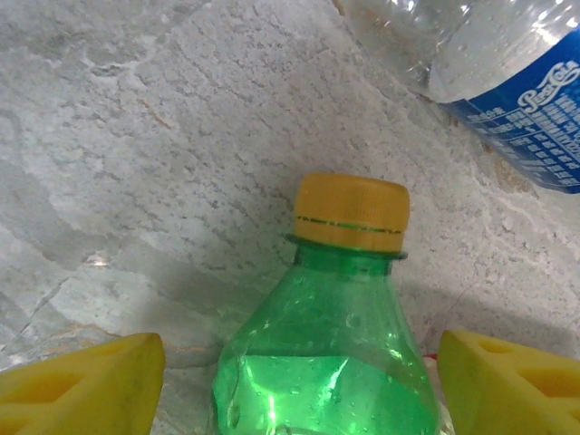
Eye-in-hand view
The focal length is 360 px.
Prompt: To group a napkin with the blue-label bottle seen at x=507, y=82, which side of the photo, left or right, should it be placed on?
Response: right

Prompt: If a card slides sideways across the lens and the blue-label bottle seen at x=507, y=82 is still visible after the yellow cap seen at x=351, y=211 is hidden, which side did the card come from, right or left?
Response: left

